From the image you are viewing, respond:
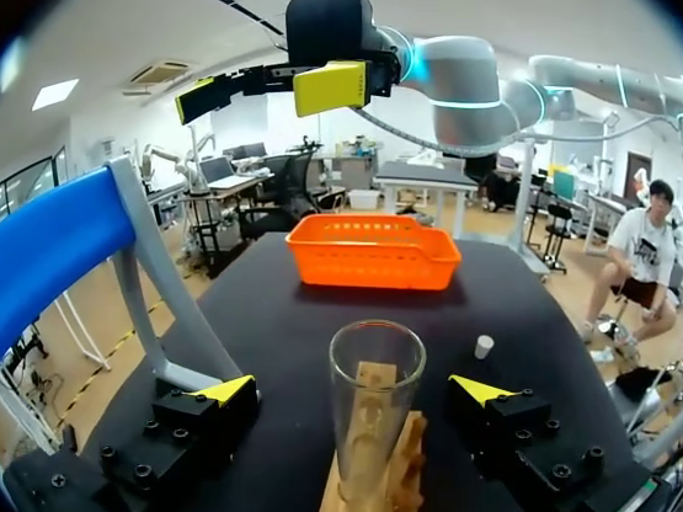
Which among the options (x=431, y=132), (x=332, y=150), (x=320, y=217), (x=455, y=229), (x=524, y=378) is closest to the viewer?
(x=524, y=378)

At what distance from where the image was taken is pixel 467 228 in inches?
116.27

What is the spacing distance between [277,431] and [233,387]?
0.18m

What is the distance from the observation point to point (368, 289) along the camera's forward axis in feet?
1.46

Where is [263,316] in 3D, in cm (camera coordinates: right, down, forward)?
(-12.2, 9.4, 38.9)

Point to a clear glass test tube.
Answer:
(374,408)

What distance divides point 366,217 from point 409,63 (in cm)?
32.0

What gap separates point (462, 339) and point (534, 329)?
139 millimetres

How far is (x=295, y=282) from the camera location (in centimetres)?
47.8

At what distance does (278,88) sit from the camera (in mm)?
190

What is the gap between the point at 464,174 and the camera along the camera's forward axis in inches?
158.65

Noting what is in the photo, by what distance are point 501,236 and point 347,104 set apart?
2.96 metres

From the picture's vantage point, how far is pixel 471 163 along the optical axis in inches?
153.37

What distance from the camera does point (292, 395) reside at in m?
0.26

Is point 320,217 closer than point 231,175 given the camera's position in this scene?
Yes

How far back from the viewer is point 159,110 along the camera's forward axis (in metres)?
3.73

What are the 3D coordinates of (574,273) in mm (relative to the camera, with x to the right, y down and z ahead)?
(2392, 100, 1899)

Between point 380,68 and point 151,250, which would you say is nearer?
point 380,68
